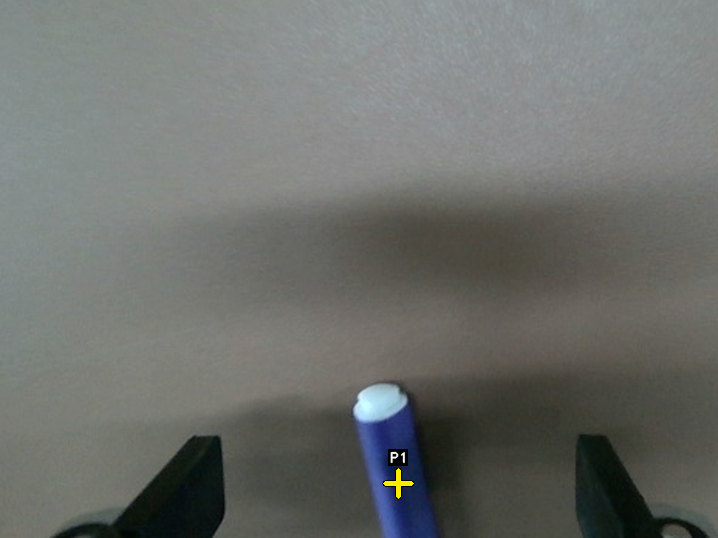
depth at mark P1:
16.7 centimetres
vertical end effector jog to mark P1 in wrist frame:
1.1 centimetres down
